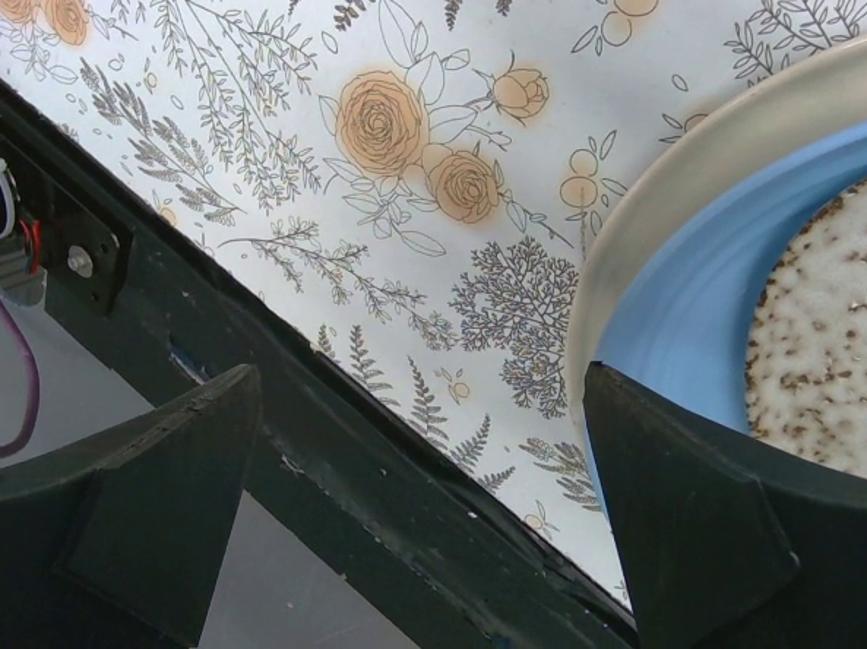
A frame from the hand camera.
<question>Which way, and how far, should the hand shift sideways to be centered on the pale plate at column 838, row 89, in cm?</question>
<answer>10.4cm to the right</answer>
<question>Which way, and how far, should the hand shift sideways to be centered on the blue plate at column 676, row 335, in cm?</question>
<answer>8.1cm to the right</answer>
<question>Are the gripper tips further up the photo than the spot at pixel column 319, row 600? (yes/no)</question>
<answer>yes</answer>
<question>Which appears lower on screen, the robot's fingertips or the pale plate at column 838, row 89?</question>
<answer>the robot's fingertips</answer>
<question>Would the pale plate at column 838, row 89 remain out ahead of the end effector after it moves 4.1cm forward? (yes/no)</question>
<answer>yes</answer>
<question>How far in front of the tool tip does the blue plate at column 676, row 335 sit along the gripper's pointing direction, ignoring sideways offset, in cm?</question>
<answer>3.0cm</answer>
